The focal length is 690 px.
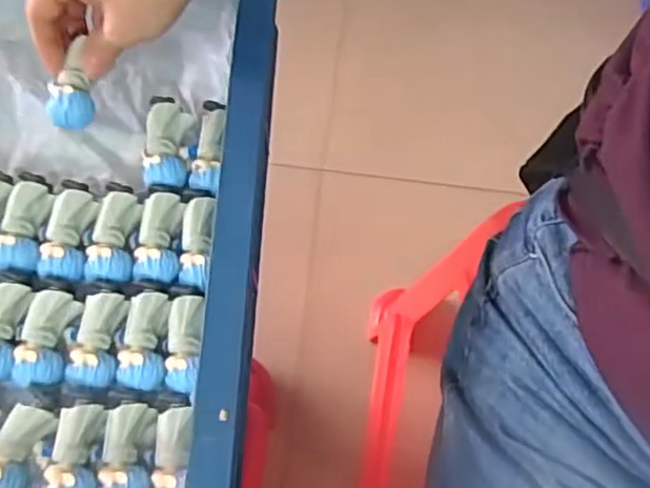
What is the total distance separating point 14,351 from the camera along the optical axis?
0.390 meters

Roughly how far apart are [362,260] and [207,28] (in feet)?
3.091

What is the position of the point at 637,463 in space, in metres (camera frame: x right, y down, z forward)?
(0.148, 0.104, 0.325)

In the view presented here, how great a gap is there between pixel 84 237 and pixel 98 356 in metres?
0.080

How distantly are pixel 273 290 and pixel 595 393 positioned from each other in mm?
1101

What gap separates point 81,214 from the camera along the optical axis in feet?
1.384

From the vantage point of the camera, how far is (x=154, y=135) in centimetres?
44.4

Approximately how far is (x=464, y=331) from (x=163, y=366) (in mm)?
176

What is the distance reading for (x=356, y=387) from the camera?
40.59 inches

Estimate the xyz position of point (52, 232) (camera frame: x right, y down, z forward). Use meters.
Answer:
(-0.164, -0.007, 0.414)

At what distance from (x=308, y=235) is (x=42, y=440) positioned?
989 mm

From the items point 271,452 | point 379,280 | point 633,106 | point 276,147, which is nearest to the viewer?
point 633,106

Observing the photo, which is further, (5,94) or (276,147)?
(276,147)

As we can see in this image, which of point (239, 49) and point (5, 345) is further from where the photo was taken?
point (239, 49)

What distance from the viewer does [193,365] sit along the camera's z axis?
1.287 ft

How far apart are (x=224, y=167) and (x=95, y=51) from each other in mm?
103

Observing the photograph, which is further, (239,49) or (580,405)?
(239,49)

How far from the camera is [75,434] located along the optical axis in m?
0.372

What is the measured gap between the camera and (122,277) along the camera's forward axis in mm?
413

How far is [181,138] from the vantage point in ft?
1.509

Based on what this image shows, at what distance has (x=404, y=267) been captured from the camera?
1397 millimetres

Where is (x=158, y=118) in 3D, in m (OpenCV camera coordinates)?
(-0.108, -0.081, 0.444)

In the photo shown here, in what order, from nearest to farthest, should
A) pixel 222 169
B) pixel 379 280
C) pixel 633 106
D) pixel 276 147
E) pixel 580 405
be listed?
pixel 633 106
pixel 580 405
pixel 222 169
pixel 276 147
pixel 379 280
